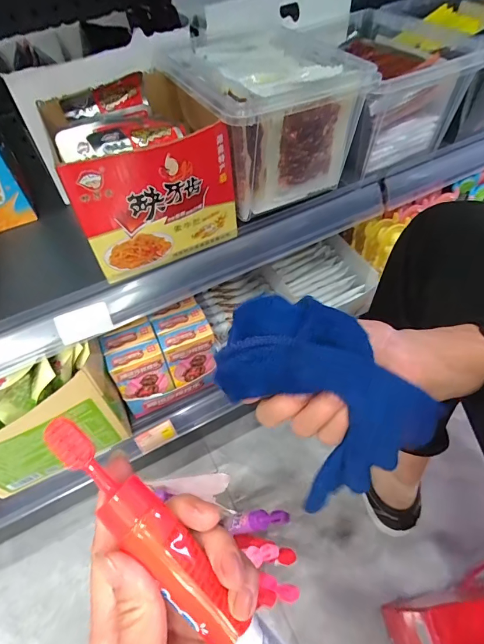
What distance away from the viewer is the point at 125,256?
36.5cm

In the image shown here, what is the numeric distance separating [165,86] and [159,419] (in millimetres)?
407

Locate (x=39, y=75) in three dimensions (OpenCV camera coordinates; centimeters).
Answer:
(-20.5, -24.9, 37.0)

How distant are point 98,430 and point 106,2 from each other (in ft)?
1.678

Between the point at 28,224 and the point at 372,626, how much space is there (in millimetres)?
696

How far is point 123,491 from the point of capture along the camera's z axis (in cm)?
16.3

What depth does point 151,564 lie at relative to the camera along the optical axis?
0.156 m

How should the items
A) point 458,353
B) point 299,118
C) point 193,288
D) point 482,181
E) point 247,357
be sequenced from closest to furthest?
1. point 247,357
2. point 458,353
3. point 299,118
4. point 193,288
5. point 482,181

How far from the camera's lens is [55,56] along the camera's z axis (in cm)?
45.7

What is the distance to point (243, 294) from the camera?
23.89 inches

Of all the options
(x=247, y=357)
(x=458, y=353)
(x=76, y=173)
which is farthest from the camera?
(x=76, y=173)

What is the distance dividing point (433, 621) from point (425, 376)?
0.281 metres

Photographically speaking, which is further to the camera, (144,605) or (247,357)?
(247,357)

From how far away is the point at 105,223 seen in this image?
32.9 cm

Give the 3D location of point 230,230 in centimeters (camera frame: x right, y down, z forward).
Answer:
(-1.3, -10.0, 40.4)

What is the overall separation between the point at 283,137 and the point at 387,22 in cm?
29.3

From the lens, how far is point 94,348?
0.447 metres

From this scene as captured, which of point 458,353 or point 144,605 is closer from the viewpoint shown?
point 144,605

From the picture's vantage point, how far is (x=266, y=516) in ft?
1.526

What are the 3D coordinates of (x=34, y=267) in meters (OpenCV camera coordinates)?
(-0.274, -0.071, 0.483)

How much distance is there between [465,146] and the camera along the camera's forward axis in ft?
1.667

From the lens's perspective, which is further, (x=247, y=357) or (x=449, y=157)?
(x=449, y=157)

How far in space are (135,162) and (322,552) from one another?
572 mm
